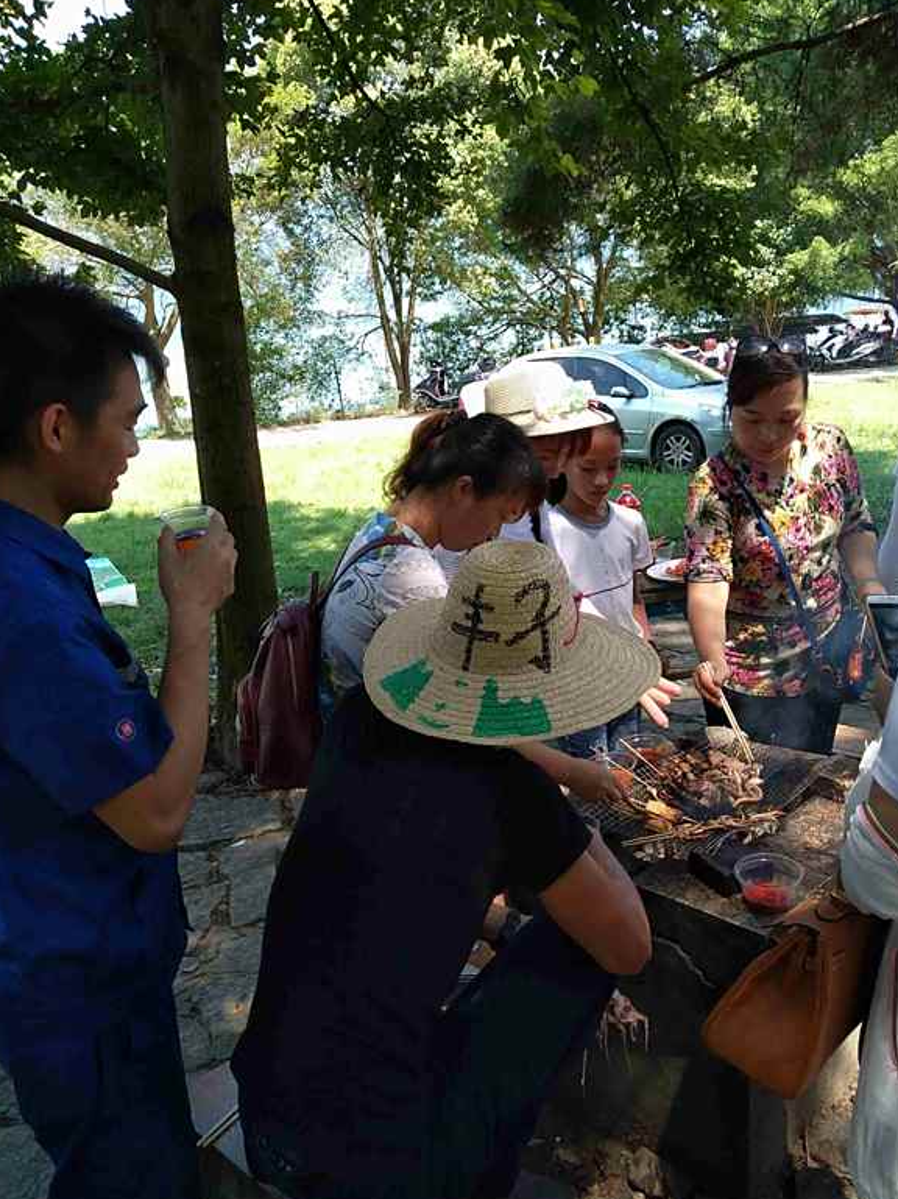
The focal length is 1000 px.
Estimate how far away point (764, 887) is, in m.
2.141
